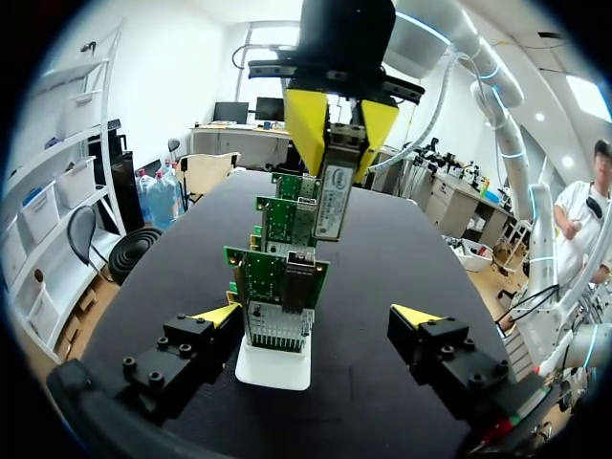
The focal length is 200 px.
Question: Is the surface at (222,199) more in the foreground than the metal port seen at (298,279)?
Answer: No.

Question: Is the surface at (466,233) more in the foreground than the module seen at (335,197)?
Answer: No.

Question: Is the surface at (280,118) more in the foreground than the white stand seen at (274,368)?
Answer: No.

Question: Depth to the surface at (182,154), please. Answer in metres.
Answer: 2.136 m.

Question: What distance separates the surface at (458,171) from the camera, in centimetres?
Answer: 228.1 cm.

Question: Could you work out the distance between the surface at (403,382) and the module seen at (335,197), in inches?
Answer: 9.4 in.

